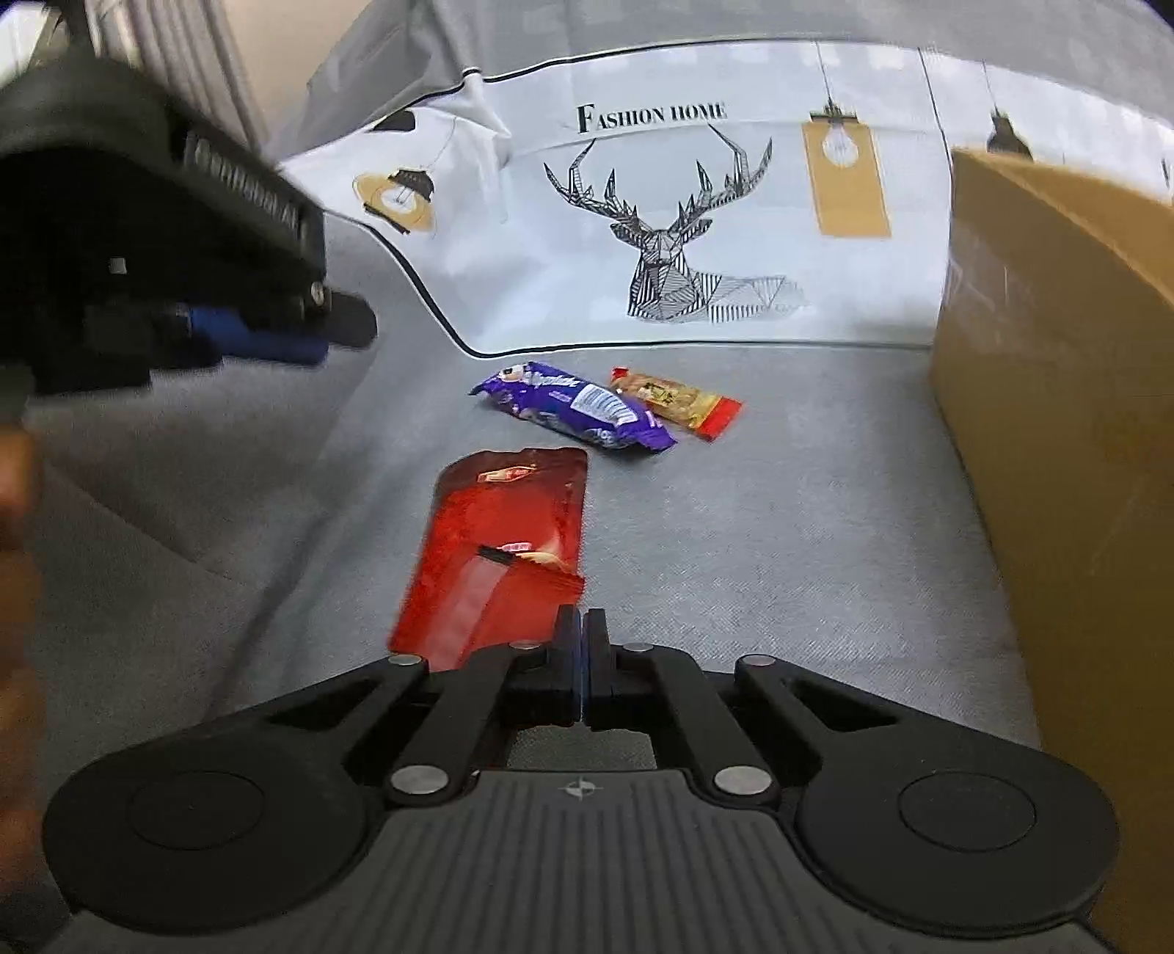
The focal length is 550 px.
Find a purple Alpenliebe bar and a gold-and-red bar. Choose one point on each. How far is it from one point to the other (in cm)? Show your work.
Purple Alpenliebe bar: pixel (580, 412), depth ≈ 25.9 cm
Gold-and-red bar: pixel (676, 404), depth ≈ 26.4 cm
Difference in the image plane ≈ 4.7 cm
Depth difference = 26.4 - 25.9 = 0.5 cm
Distance = sqrt(difference in the image plane^2 + depth difference^2) = sqrt(4.7^2 + 0.5^2) = 4.7 cm
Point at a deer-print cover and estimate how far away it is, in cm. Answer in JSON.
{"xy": [661, 243], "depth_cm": 39.3}
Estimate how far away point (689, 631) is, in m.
0.188
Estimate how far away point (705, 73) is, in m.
0.355
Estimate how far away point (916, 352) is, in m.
0.279
